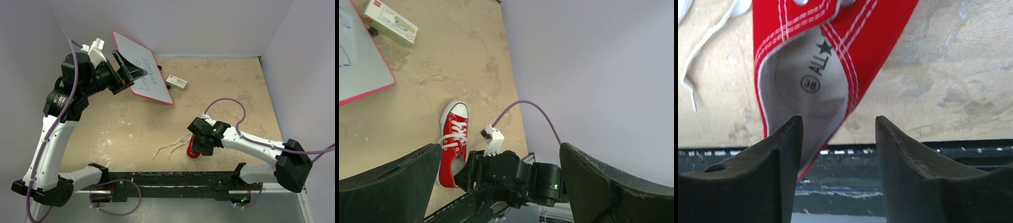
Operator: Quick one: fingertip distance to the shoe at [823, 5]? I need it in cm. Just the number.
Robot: 7.8
